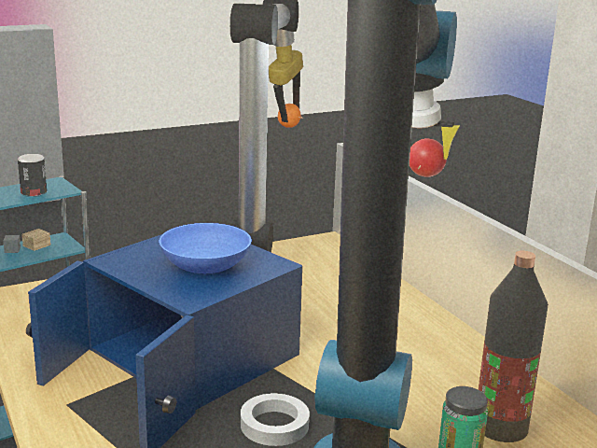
the bottle at (513, 350) z distance from camera = 1.3m
the jar at (464, 418) camera range = 1.2m
sensor-to-bowl at (205, 246) distance = 1.6m
depth reading for the surface at (423, 23) = 1.2m
